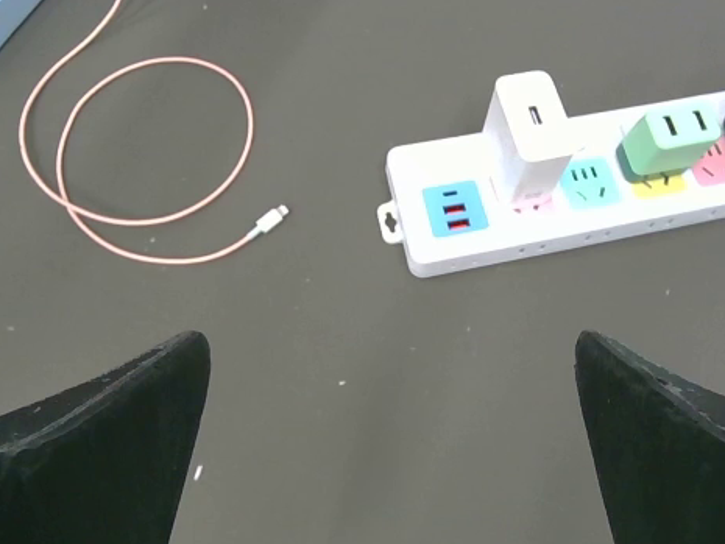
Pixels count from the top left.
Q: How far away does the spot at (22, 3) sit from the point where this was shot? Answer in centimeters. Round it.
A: 44 cm.
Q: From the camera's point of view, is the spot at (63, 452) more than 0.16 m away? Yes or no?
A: No.
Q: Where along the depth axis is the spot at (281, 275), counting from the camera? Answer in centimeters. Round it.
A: 38 cm.
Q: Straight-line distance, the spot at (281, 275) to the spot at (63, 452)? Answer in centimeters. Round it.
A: 29 cm.
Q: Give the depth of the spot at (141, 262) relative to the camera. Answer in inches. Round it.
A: 15 in.
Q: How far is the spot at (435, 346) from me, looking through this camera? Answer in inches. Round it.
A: 14 in.
